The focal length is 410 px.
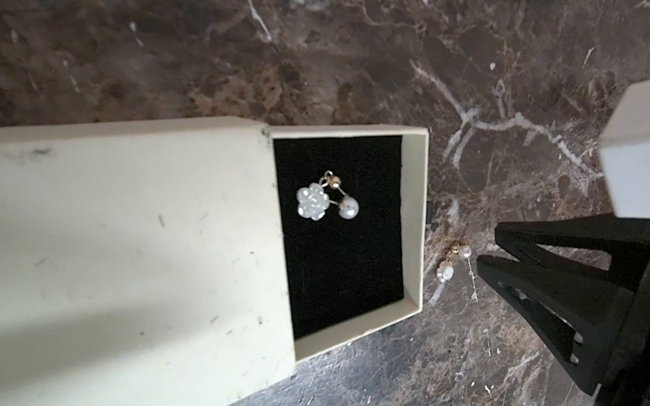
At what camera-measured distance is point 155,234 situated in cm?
11.4

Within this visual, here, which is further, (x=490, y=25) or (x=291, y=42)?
(x=490, y=25)

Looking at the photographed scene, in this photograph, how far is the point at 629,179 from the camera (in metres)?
0.099

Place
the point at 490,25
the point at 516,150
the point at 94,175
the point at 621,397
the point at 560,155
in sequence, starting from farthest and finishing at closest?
1. the point at 560,155
2. the point at 516,150
3. the point at 490,25
4. the point at 621,397
5. the point at 94,175

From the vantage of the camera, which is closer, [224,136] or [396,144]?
[224,136]

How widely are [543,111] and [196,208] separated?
218 mm

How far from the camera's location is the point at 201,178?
117mm

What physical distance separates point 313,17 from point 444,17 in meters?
0.068

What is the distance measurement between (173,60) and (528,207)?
0.214m

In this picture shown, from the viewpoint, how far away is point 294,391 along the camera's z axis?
18.9 cm

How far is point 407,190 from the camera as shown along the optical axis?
16.7cm

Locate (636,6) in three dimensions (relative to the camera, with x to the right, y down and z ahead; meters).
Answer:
(0.234, -0.141, 0.272)

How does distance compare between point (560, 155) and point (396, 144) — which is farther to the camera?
point (560, 155)

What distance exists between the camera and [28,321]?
0.106 metres

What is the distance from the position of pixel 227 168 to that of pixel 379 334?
12.6 cm

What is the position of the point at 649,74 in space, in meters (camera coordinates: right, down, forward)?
(0.276, -0.106, 0.303)

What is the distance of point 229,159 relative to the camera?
119 millimetres

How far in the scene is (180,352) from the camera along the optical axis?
0.123 metres

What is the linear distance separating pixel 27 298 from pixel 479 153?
0.193 meters

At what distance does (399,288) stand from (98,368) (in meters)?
0.108

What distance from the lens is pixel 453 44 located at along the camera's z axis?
19.6cm

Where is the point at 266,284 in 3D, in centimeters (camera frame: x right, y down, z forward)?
(-1.7, 2.4, 13.1)

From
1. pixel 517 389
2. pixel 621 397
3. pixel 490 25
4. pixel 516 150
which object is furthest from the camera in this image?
pixel 517 389
